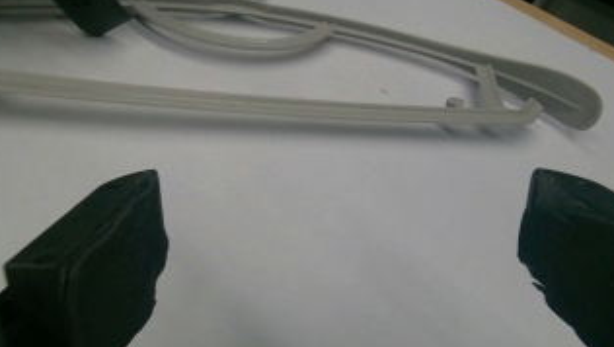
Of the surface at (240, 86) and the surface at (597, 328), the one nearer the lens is the surface at (597, 328).
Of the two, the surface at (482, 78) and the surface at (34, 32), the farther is the surface at (482, 78).
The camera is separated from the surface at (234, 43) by 0.234 meters.
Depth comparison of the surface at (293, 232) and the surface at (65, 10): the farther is the surface at (65, 10).
